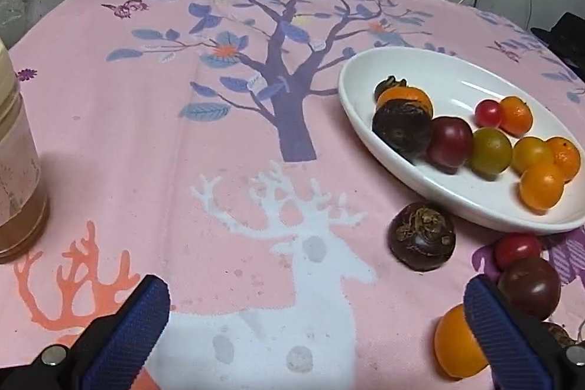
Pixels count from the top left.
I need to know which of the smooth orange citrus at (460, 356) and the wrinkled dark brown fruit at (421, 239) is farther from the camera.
The wrinkled dark brown fruit
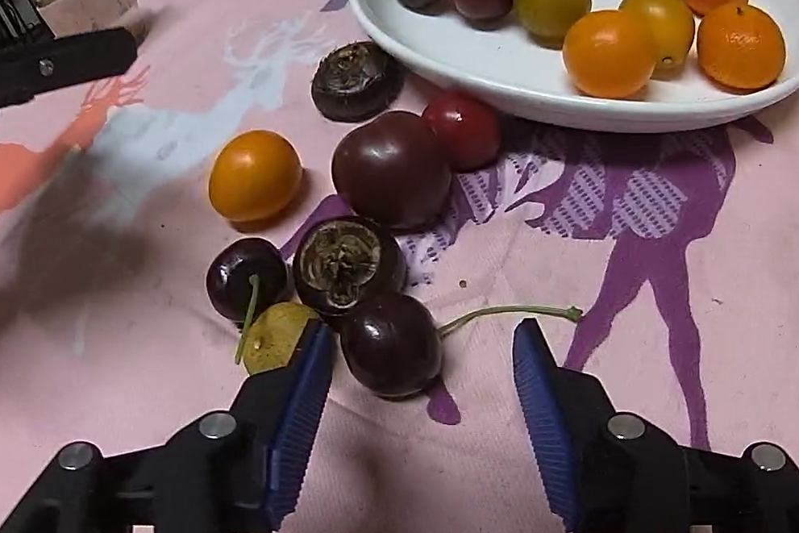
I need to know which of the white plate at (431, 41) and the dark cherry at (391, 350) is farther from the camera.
The white plate
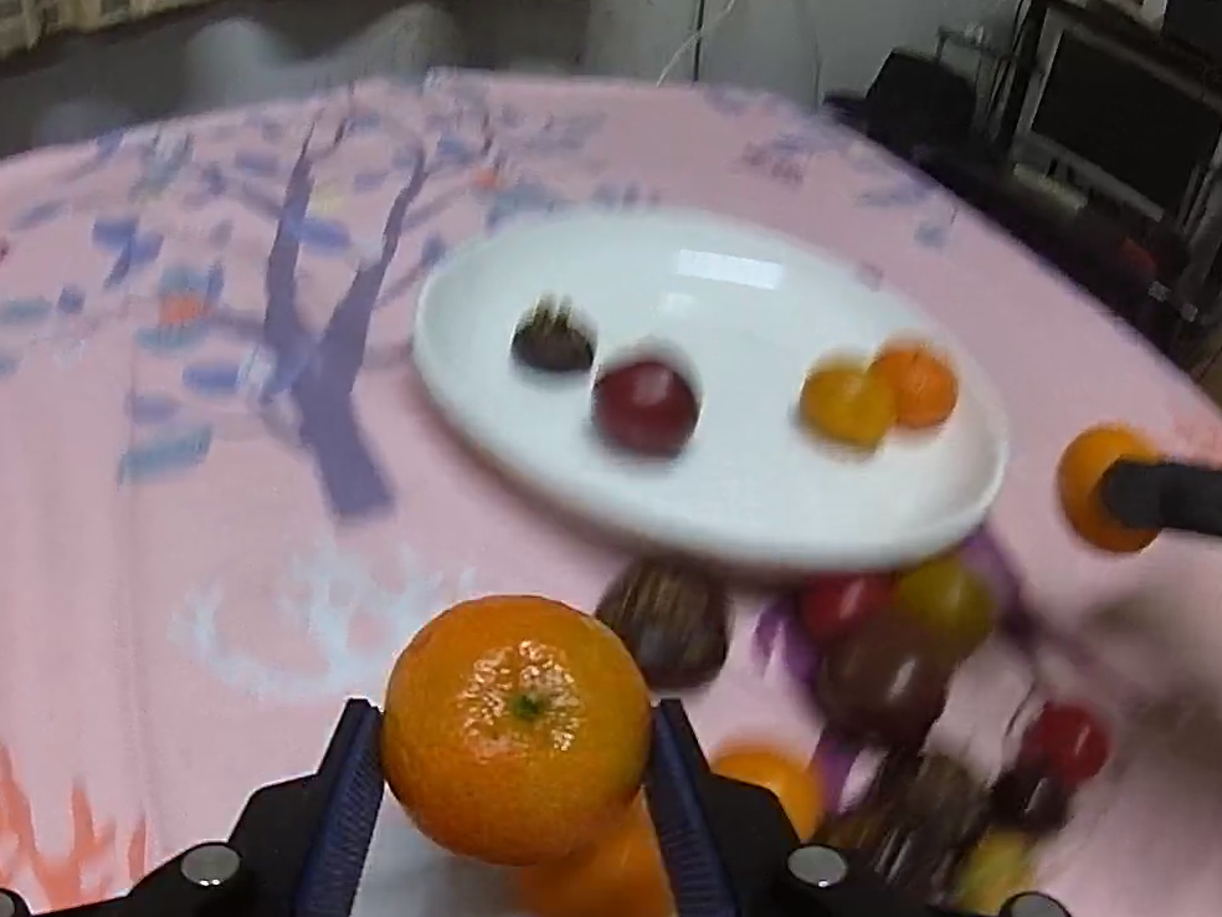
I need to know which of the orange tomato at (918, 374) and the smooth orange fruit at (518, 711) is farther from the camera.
The orange tomato
